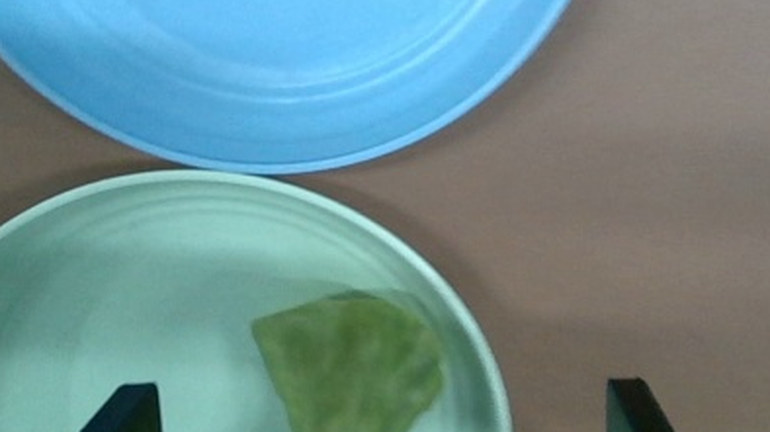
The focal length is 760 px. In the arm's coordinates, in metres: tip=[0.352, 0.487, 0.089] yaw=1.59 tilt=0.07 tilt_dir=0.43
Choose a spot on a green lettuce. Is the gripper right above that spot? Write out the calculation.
Green lettuce: pixel (337, 429)
Going straight down, the gripper lands at: (392, 266)
Offset right in the picture ≈ -0.020 m
Offset up in the picture ≈ -0.055 m
Picture right, in the arm's axes = (cos(yaw), sin(yaw)) = (cos(1.59), sin(1.59)) = (-0.019, 1.000)
Picture up, in the arm's axes = (-sin(yaw), cos(yaw)) = (-1.000, -0.019)
Move = offset right * picture right + offset up * picture up = -0.020 * (-0.019, 1.000) + (-0.055) * (-1.000, -0.019) = (0.055, -0.019) m
Goal = tip + move = (0.352, 0.487) + (0.055, -0.019) = (0.407, 0.468) m
Distance to move = sqrt(0.055^2 + (-0.019)^2) = 0.058 m
Lined up (within 0.02 m)? 0.058 >= 0.02, so no
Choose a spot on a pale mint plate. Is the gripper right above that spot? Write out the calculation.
Pale mint plate: pixel (43, 311)
Going straight down, the gripper lands at: (392, 266)
Offset right in the picture ≈ -0.112 m
Offset up in the picture ≈ -0.015 m
Picture right, in the arm's axes = (cos(yaw), sin(yaw)) = (cos(1.59), sin(1.59)) = (-0.019, 1.000)
Picture up, in the arm's axes = (-sin(yaw), cos(yaw)) = (-1.000, -0.019)
Move = offset right * picture right + offset up * picture up = -0.112 * (-0.019, 1.000) + (-0.015) * (-1.000, -0.019) = (0.017, -0.112) m
Goal = tip + move = (0.352, 0.487) + (0.017, -0.112) = (0.369, 0.375) m
Distance to move = sqrt(0.017^2 + (-0.112)^2) = 0.113 m
Lined up (within 0.02 m)? 0.113 >= 0.02, so no
